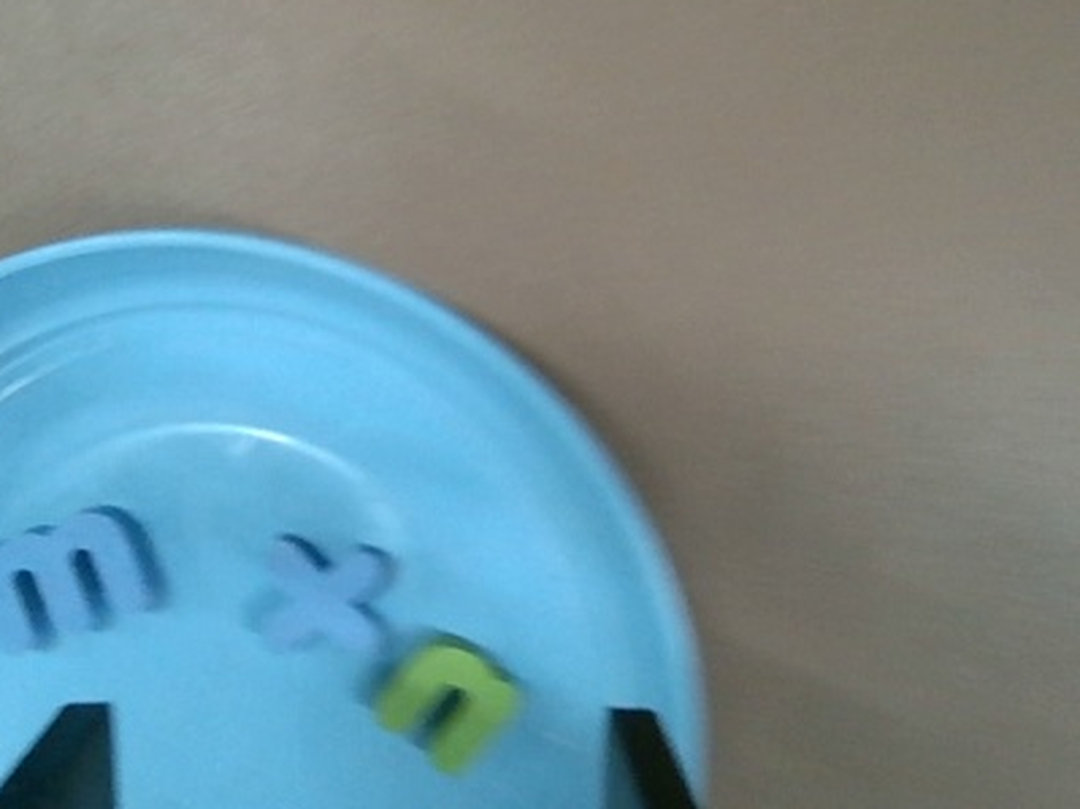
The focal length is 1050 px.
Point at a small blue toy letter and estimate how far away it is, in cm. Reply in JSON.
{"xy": [50, 580], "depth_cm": 21.9}
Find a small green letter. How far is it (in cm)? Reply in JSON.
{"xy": [447, 688], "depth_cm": 22.1}
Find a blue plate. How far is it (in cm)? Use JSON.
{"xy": [272, 472], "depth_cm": 22.0}
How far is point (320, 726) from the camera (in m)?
0.225
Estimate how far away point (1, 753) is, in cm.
23.1
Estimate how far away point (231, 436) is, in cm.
21.9
